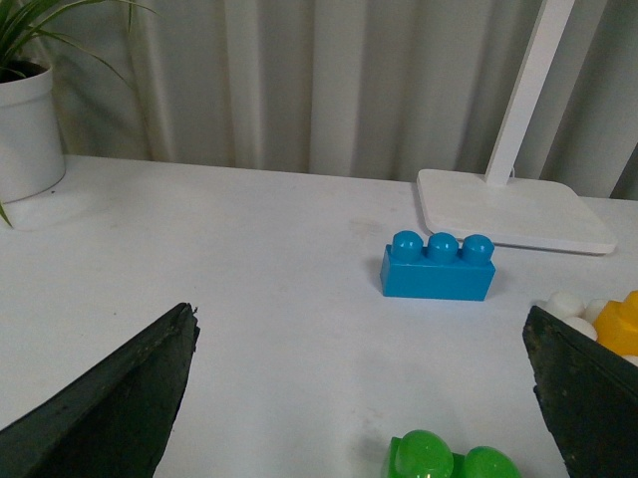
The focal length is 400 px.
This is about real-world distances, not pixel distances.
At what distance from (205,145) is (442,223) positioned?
1.315 feet

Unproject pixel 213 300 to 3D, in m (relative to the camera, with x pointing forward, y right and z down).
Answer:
(0.363, -0.096, 0.051)

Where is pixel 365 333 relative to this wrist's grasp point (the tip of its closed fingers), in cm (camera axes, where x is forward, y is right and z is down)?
(23.6, 2.9, 5.7)

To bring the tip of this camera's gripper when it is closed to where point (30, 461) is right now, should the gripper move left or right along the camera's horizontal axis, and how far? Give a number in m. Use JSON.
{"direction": "left", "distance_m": 0.051}

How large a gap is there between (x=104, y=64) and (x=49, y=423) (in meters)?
0.663

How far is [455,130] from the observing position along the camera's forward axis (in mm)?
599

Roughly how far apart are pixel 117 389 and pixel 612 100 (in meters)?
0.720

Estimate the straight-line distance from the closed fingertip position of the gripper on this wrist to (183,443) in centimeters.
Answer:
20.7

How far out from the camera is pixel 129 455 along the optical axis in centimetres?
7.3

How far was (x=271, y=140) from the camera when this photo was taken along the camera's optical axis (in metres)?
0.631

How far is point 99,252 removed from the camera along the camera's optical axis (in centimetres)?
41.4

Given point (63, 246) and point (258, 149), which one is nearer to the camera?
point (63, 246)

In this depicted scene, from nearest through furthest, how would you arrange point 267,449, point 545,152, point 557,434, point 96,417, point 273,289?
point 96,417 < point 557,434 < point 267,449 < point 273,289 < point 545,152

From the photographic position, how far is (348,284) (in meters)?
0.390

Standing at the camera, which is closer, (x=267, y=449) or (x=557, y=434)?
(x=557, y=434)

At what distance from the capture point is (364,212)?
0.512 meters

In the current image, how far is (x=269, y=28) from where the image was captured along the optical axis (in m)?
0.542

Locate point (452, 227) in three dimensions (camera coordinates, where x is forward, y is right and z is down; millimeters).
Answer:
(458, 154, -20)

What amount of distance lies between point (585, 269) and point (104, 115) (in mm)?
705

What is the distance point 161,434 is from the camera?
0.085 m

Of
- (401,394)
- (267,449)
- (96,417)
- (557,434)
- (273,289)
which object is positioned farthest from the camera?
(273,289)

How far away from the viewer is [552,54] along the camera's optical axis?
46.7cm

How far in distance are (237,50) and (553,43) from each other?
400mm

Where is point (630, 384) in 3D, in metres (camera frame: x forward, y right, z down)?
(0.071, 0.056, 0.025)

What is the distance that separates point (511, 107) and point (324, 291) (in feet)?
1.158

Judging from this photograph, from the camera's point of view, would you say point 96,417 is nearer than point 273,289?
Yes

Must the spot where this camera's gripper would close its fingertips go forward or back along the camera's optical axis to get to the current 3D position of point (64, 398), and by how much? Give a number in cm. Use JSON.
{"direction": "back", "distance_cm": 3.5}
